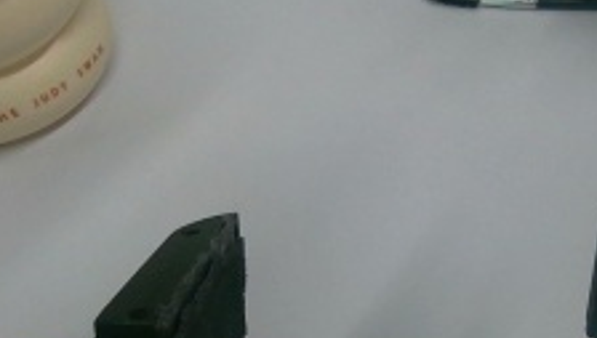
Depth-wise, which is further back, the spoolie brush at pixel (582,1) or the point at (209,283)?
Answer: The spoolie brush at pixel (582,1).
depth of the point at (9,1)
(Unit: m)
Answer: Approximately 0.198m.
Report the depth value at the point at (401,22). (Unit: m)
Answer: Approximately 0.286m.
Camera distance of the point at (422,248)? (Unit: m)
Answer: Approximately 0.210m.
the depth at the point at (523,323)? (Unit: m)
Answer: Approximately 0.191m.
